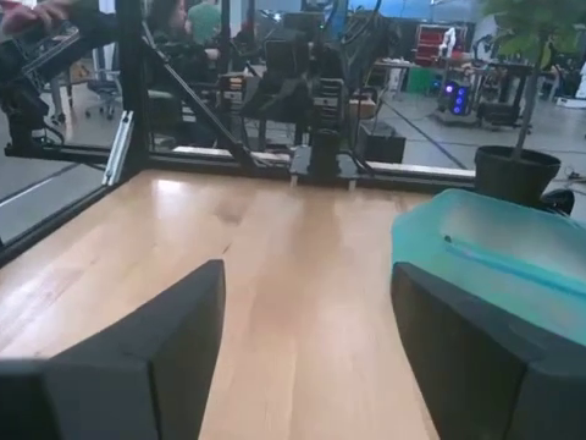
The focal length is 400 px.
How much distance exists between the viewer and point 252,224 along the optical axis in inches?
22.68

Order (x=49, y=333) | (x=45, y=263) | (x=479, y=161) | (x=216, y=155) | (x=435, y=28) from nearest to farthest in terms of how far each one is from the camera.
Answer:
(x=49, y=333), (x=45, y=263), (x=479, y=161), (x=216, y=155), (x=435, y=28)

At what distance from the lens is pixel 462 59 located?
4.449 meters

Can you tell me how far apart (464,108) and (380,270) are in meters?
4.721

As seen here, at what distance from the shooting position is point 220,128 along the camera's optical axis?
73.8cm

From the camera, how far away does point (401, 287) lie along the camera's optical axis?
0.338 ft

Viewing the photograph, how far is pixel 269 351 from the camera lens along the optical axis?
33.8 centimetres

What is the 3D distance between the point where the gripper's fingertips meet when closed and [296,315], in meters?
0.287

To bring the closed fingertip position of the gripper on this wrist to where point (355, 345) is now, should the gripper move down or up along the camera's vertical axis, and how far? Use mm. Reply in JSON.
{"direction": "down", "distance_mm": 93}

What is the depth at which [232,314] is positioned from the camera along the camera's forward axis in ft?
1.245

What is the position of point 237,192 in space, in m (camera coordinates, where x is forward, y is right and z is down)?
(0.692, -0.098, -0.048)

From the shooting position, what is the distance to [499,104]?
471.6 cm

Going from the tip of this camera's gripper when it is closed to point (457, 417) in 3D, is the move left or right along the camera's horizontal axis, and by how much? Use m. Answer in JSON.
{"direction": "right", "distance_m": 0.027}

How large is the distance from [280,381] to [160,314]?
260 mm

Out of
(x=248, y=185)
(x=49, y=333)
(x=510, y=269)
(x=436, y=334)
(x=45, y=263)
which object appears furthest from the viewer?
(x=248, y=185)

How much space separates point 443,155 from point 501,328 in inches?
148.01

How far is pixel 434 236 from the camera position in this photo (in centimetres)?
55.1

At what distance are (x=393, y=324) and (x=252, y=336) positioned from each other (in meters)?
0.138

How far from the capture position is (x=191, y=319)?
7.2 centimetres

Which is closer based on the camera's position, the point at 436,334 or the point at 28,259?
the point at 436,334

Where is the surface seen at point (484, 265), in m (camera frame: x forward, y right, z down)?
(0.509, 0.240, 0.058)

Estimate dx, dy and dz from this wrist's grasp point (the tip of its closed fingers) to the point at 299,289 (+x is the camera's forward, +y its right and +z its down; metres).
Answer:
(0.321, 0.001, 0.056)

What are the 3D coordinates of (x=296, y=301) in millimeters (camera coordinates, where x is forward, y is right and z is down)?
(410, 3, 84)

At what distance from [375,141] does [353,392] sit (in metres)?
2.266

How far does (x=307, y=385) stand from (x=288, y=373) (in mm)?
18

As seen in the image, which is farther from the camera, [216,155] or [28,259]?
[216,155]

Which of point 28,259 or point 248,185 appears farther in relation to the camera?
point 248,185
